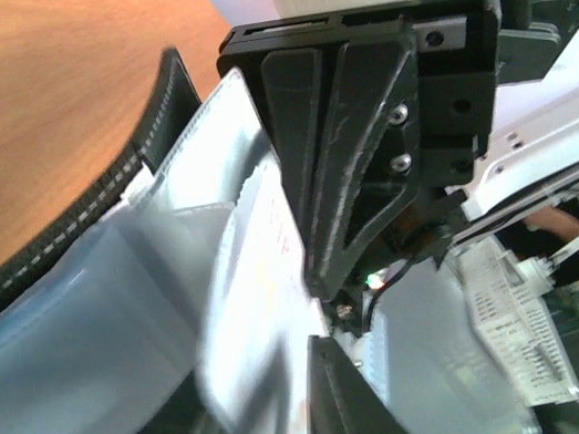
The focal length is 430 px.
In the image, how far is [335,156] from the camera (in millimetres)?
125

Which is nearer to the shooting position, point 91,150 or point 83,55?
point 91,150

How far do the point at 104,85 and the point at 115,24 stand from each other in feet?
0.314

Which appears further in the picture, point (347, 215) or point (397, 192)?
point (397, 192)

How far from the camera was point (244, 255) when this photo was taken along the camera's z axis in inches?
3.08

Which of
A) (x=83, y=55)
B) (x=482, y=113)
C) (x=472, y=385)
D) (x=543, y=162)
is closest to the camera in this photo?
(x=482, y=113)

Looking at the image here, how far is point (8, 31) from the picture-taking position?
284 mm

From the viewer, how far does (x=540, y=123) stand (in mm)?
384

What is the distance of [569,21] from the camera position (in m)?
0.225

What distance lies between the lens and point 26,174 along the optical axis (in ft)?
0.789

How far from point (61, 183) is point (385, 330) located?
14.85 inches

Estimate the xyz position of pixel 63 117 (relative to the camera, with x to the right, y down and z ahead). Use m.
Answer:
(-0.153, -0.067, 0.285)

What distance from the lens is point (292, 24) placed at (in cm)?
16.0

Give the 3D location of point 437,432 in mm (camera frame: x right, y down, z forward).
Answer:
(157, 228, 467)

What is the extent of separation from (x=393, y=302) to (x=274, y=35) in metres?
0.459

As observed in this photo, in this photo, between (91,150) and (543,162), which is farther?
(543,162)

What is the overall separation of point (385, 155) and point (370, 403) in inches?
4.10

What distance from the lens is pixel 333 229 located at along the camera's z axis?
119 mm

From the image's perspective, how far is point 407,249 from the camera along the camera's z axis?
43.3 cm

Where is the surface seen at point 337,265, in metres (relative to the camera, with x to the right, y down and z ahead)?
(0.013, 0.014, 0.124)

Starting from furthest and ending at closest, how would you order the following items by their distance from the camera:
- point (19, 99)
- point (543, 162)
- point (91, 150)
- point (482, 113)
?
point (543, 162) > point (91, 150) > point (19, 99) > point (482, 113)

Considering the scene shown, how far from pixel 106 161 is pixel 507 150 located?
0.335m

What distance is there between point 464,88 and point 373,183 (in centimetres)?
4.5
